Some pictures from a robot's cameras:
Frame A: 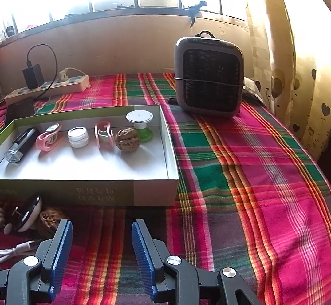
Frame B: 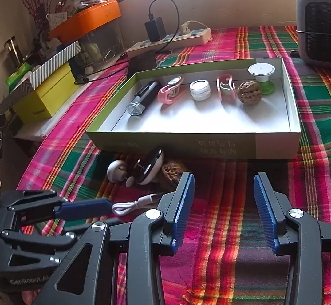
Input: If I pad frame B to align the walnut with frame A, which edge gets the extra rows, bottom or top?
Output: Top
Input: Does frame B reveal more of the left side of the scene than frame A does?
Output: Yes
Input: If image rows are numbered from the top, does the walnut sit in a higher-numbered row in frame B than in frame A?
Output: No
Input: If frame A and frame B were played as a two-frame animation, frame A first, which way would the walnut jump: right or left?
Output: Right
